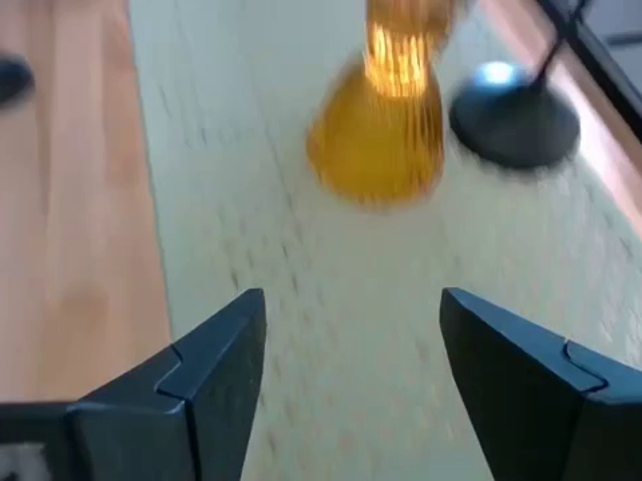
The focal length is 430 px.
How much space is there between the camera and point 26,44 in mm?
429

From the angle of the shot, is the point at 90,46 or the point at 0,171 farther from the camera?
the point at 90,46

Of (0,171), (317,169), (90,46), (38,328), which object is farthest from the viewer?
(90,46)

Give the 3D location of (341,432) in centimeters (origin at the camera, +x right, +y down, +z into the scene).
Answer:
(0.8, 7.0, 15.8)

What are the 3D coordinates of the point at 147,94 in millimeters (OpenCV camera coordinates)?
(-91, -77, 228)

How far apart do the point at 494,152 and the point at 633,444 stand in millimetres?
184

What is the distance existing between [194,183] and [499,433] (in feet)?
0.55

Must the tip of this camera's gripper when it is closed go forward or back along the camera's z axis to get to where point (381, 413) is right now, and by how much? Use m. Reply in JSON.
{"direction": "forward", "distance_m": 0.053}

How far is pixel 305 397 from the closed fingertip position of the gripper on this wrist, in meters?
0.07

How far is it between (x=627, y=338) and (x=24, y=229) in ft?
1.29

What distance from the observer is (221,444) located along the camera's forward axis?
71 mm

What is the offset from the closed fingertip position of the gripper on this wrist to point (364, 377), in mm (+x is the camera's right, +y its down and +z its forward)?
(6, 34, 59)

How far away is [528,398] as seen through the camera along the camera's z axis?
7.1 cm

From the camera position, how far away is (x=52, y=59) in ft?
1.38

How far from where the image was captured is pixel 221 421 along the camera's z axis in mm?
71

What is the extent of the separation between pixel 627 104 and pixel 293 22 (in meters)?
0.36

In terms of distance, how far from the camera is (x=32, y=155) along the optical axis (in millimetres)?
368

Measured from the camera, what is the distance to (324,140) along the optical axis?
0.662ft

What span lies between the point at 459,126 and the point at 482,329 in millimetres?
165

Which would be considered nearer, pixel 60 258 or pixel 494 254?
pixel 494 254

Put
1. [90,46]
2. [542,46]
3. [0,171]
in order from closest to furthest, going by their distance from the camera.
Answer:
[0,171], [90,46], [542,46]

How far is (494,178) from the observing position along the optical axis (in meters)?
0.22

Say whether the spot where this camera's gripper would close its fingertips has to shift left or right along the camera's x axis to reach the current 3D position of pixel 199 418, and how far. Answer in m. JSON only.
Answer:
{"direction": "left", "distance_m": 0.028}

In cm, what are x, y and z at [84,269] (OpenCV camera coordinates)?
(-17.6, 2.1, 32.4)

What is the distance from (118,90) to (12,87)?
90 mm

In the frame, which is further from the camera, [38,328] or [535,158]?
[38,328]

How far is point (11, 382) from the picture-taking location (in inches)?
11.19
